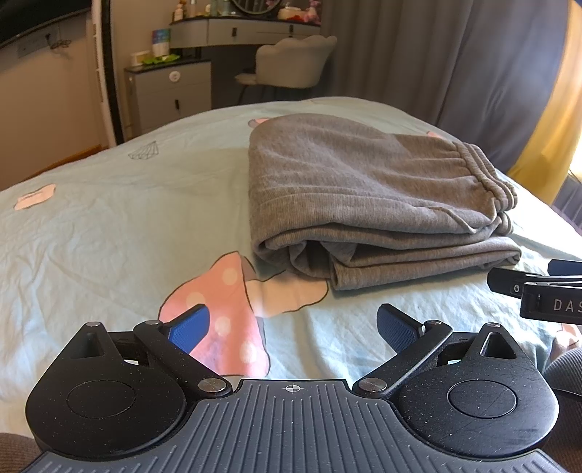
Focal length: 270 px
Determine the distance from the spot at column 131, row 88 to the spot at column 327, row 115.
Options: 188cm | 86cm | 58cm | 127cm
127cm
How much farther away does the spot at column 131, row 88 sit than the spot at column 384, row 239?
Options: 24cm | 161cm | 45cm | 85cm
85cm
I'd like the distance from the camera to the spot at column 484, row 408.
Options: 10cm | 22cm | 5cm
5cm
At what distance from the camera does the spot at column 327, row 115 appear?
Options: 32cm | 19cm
32cm
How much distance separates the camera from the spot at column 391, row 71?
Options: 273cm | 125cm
125cm
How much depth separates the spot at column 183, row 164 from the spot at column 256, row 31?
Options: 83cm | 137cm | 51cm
83cm
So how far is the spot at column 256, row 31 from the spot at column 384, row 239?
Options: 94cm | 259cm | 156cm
156cm
